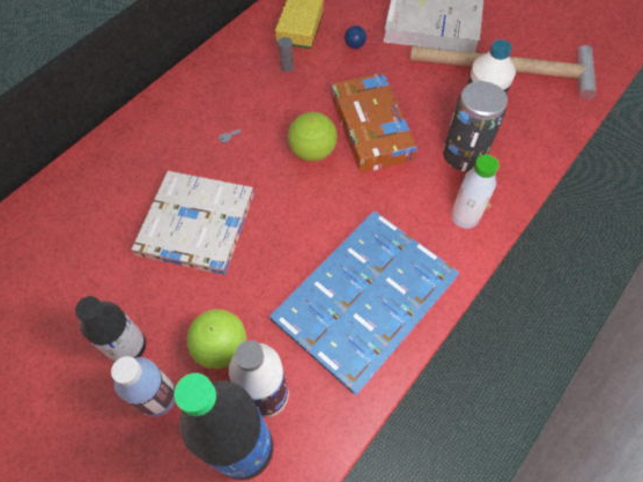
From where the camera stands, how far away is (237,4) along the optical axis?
3.789 feet

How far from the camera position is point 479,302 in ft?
4.777

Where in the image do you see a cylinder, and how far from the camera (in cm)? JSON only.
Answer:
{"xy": [286, 53], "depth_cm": 97.3}

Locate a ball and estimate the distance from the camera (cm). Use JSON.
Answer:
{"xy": [355, 37], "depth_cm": 100.5}

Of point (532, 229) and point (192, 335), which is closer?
point (192, 335)

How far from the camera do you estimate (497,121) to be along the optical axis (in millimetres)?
795

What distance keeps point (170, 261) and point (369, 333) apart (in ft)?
1.036

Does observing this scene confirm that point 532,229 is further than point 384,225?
Yes

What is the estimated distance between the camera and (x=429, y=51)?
0.999 metres

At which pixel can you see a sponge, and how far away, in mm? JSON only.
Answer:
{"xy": [300, 20], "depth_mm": 1029}

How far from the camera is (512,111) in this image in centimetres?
96.0

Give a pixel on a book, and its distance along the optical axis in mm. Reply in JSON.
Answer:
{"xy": [434, 21], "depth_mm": 1028}

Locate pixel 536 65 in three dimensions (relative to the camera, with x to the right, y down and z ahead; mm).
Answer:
(385, -316, 981)

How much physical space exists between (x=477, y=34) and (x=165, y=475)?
2.934 ft

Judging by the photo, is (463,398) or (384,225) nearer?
(384,225)

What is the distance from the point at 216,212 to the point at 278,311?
19.1 centimetres

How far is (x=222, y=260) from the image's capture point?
80.1 cm

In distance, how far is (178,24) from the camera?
1.052m

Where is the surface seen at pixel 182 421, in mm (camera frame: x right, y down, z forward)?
(-134, 173, 524)

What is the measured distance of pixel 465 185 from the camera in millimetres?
773

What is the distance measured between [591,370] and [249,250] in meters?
0.858
